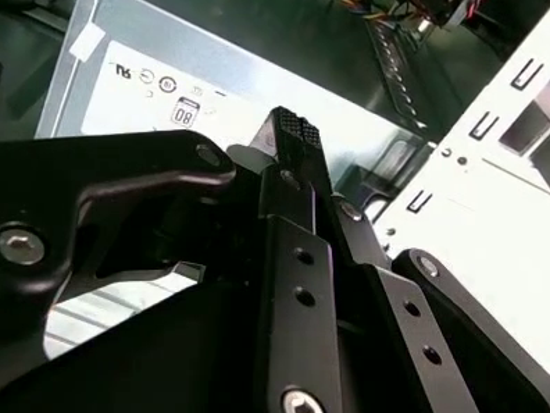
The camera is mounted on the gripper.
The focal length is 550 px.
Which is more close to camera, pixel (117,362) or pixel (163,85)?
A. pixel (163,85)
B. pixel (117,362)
B. pixel (117,362)

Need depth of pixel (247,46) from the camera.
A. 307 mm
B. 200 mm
B. 200 mm

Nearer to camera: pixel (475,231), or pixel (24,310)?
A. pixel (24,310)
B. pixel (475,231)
A. pixel (24,310)

